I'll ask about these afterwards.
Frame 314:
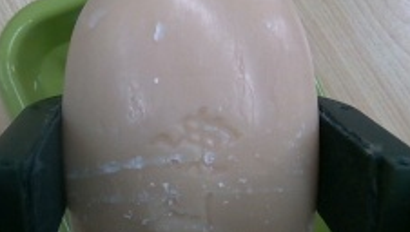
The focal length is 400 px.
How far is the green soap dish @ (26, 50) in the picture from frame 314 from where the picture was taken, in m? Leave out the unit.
0.116

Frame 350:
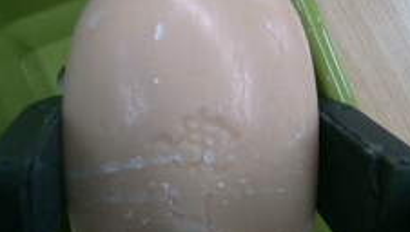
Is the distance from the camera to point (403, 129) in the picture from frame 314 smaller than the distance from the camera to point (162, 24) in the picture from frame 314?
no

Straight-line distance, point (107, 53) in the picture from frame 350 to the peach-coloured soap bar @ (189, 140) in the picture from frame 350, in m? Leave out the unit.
0.023

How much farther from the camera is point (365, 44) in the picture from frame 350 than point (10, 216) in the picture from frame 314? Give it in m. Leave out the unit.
0.079

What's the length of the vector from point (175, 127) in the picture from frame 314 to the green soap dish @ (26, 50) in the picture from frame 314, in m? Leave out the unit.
0.068

